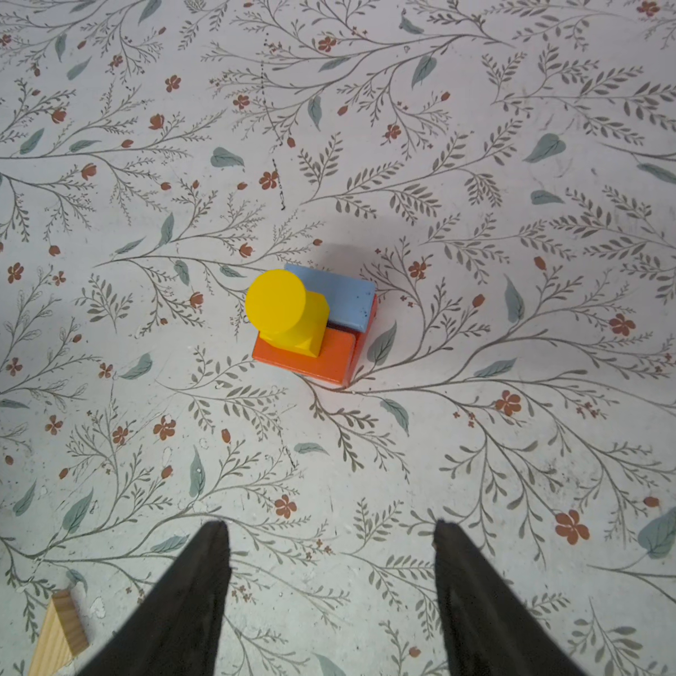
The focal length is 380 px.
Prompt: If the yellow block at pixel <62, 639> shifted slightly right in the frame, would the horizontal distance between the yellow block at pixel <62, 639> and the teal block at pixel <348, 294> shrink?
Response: yes

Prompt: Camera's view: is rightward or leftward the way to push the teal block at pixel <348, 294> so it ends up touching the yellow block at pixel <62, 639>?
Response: leftward

